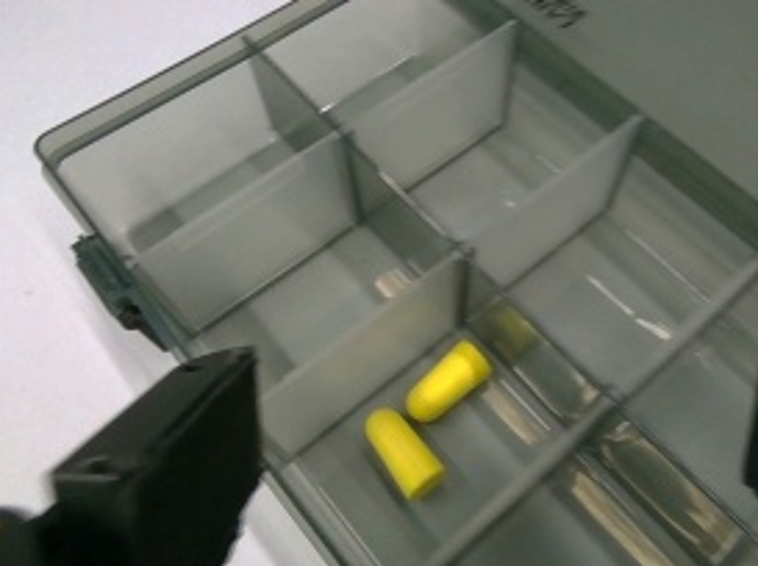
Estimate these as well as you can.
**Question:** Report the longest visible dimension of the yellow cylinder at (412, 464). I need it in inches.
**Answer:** ~0.9 inches

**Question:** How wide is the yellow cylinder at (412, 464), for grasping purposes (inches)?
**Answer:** ~0.4 inches

